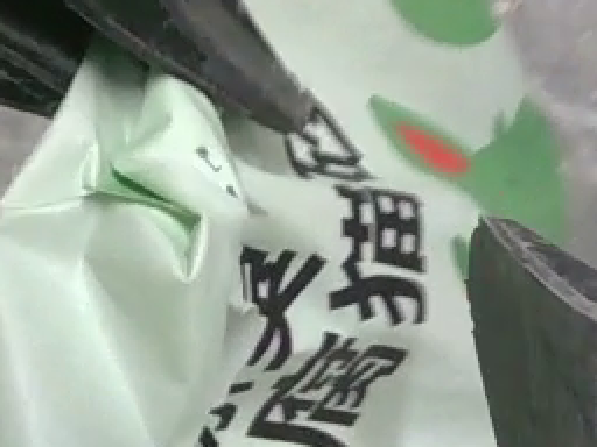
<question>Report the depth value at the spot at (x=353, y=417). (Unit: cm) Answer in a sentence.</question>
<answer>The spot at (x=353, y=417) appears at a camera distance of 16.3 centimeters.</answer>
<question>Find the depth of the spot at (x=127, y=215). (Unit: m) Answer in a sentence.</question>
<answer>The spot at (x=127, y=215) is at a depth of 0.129 meters.</answer>
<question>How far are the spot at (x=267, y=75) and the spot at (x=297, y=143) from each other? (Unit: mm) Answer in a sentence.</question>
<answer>The straight-line distance between the spot at (x=267, y=75) and the spot at (x=297, y=143) is 14 millimeters.</answer>
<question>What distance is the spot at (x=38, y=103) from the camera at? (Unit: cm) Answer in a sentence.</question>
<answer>The camera is separated from the spot at (x=38, y=103) by 14.1 centimeters.</answer>
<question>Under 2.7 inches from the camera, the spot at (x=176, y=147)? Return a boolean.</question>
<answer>false</answer>
